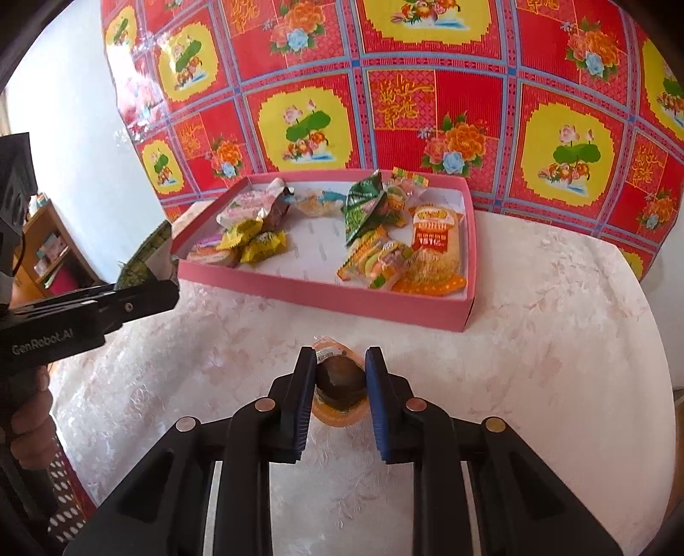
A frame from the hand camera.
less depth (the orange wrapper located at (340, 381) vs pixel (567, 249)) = orange wrapper located at (340, 381)
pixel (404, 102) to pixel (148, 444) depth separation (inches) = 3.2
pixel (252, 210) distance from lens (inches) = 9.4
